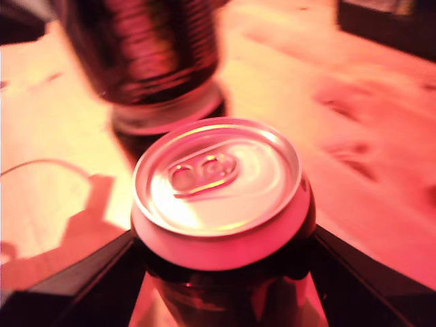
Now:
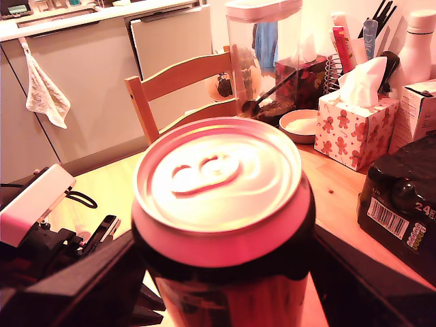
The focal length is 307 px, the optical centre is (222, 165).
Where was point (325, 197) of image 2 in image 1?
[294, 15]
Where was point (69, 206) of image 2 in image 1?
out of view
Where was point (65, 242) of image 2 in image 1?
out of view
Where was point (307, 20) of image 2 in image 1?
out of view
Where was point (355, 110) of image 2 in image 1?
out of view
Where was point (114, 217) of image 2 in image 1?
out of view
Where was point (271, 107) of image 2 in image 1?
out of view
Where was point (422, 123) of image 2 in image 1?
out of view
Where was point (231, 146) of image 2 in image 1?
moved
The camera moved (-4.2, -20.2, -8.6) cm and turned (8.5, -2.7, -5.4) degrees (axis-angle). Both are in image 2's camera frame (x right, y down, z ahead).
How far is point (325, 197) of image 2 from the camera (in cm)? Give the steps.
Same point in image 1: (294, 15)
Lens distortion: small
Without the rotation = (294, 15) rotated by (-8.5, 2.7, 5.4) degrees = (316, 74)
Shift in y = 74 - 197 = -123 px
Pixels from centre = 74 - 165 = -91 px
Depth = (focal length · move down - pixels from centre · move ahead) / shift = (307 · (-20.2) - (-91) · (-8.6)) / (-123) = (-6201.4 - 782.6) / (-123) = -6984 / (-123) = 56.8 cm
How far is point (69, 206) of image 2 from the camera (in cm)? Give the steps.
Same point in image 1: out of view, so can't triangulate
Depth ≈ 62.8 cm
